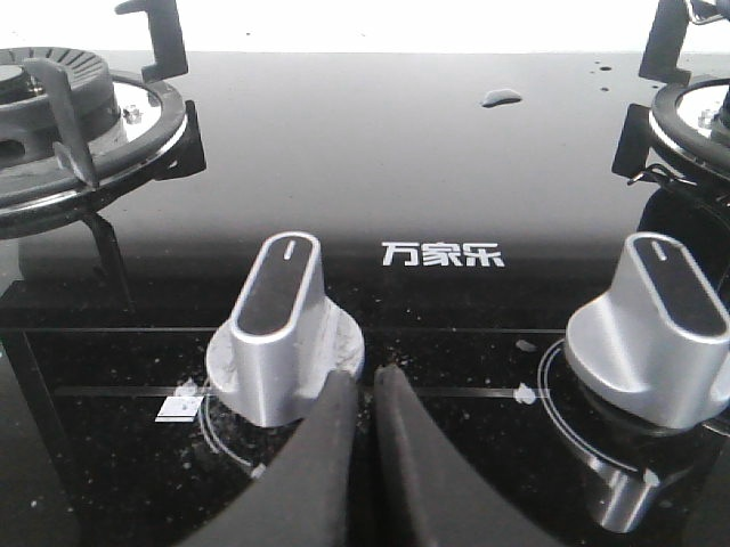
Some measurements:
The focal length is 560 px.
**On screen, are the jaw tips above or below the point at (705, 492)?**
In the 2D image, the jaw tips are above the point at (705, 492).

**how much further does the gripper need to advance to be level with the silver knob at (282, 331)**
Depth-wise, along the approach, the silver knob at (282, 331) lies in front of the fingers by 1.4 centimetres.

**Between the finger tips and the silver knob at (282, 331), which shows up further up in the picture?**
The silver knob at (282, 331) is further up in the picture.

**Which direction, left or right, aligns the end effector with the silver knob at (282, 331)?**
The side of the gripper that the silver knob at (282, 331) is on is the left.

